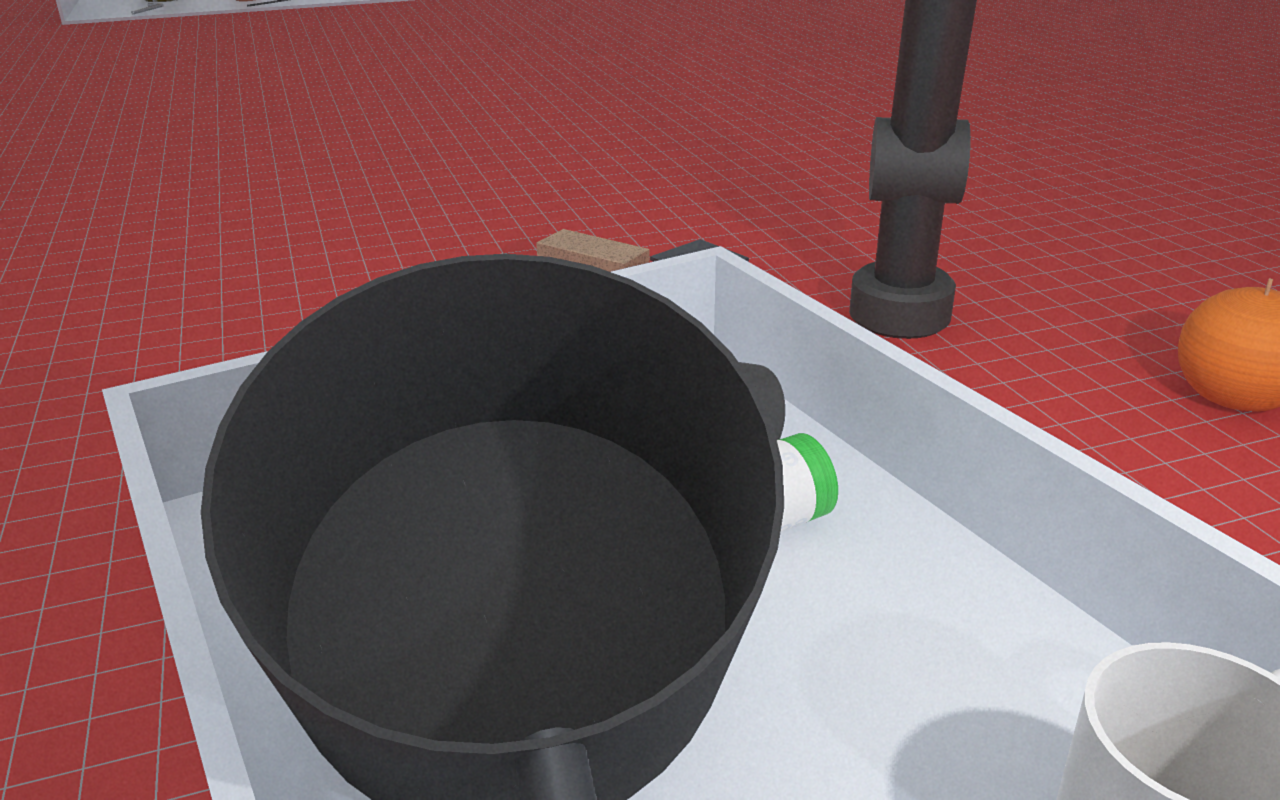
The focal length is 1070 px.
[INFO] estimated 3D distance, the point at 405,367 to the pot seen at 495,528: 8.3 cm.
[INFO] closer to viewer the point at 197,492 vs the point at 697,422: The point at 697,422.
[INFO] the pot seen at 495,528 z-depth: 48.3 cm.
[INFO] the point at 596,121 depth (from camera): 131.5 cm.
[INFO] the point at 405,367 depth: 46.2 cm.
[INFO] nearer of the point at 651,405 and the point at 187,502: The point at 651,405.
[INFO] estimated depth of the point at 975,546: 56.5 cm.
